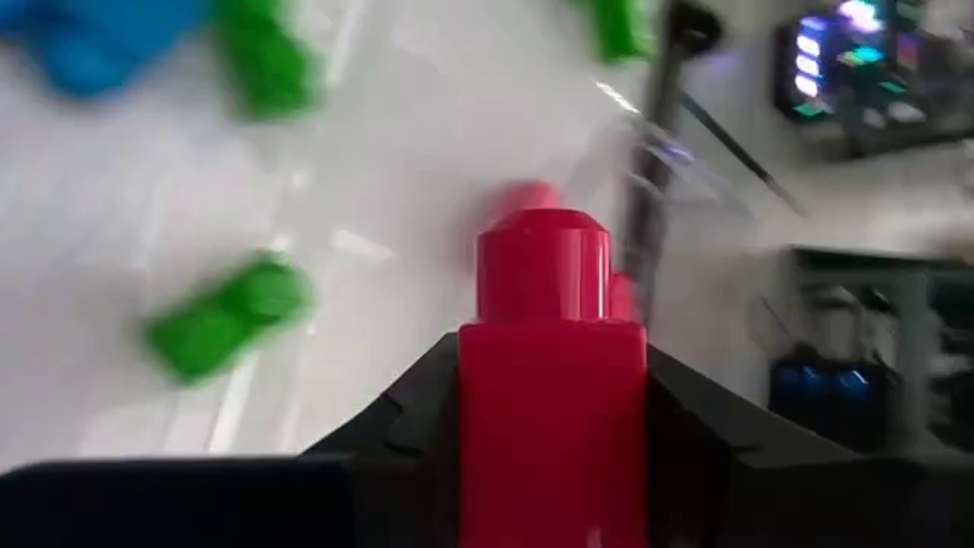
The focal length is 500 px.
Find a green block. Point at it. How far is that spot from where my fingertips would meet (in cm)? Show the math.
Where the fingertips would meet: at (531, 361), depth ≈ 10.9 cm
Green block: at (259, 302), depth ≈ 20.3 cm
Ahead = object depth − fingertip depth = 20.3 − 10.9 = 9.4 cm
Right of the fingertips ≈ -10.3 cm
Down from the fingertips ≈ -0.8 cm
Distance = √(ahead² + right² + down²) = √(9.4² + (-10.3)² + (-0.8)²) = 14.0 cm
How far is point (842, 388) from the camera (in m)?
2.224
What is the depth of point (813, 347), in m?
2.553
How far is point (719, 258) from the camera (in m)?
2.141
